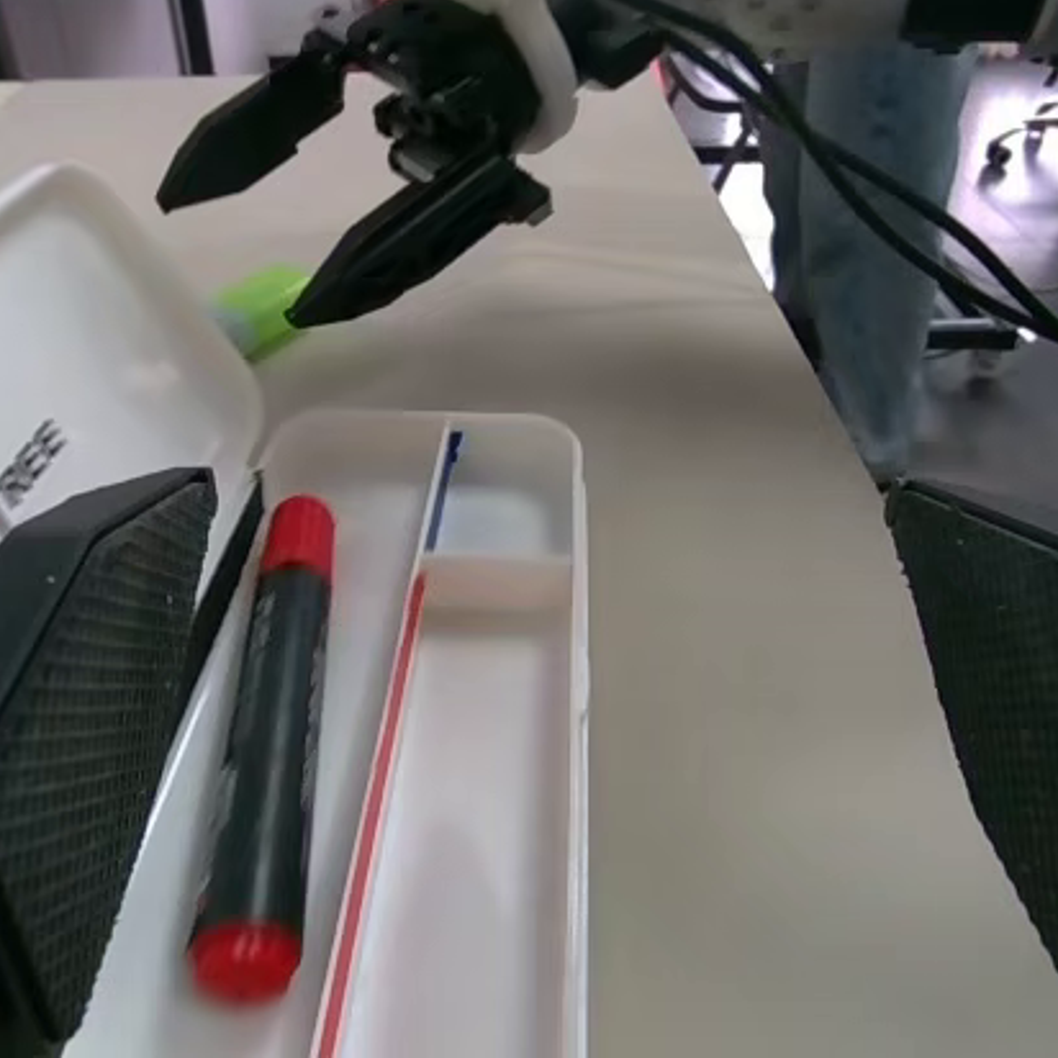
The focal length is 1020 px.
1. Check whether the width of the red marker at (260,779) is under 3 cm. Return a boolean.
True
